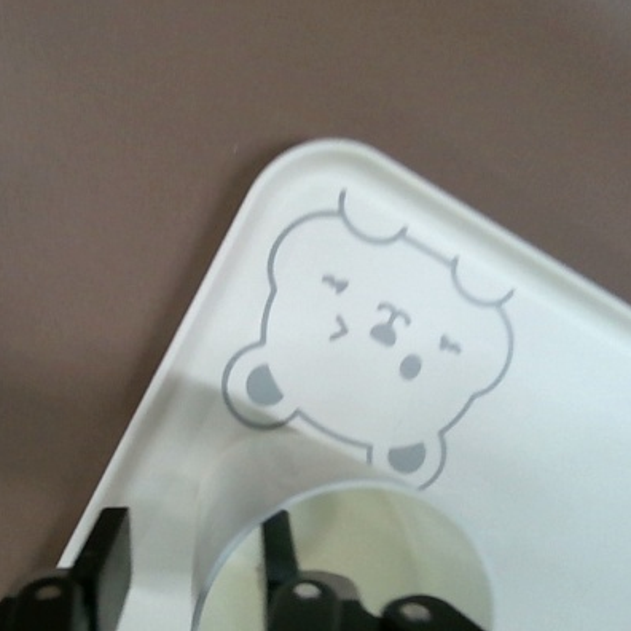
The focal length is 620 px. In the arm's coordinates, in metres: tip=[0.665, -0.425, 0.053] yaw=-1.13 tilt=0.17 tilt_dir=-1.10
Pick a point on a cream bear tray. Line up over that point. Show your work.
Cream bear tray: at (370, 324)
Spot straight below the gripper: (192, 565)
Gap right in the picture ~ 0.072 m
Gap up in the picture ~ 0.058 m
Picture right, in the arm's axes = (cos(yaw), sin(yaw)) = (cos(-1.13), sin(-1.13)) = (0.427, -0.904)
Picture up, in the arm's axes = (-sin(yaw), cos(yaw)) = (0.904, 0.427)
Move = gap right * picture right + gap up * picture up = 0.072 * (0.427, -0.904) + 0.058 * (0.904, 0.427) = (0.083, -0.040) m
Goal = tip + move = (0.665, -0.425) + (0.083, -0.040) = (0.748, -0.465) m
Distance to move = sqrt(0.083**2 + (-0.040)**2) = 0.092 m
Lined up before the move (within 0.02 m)? 0.092 >= 0.02, so no
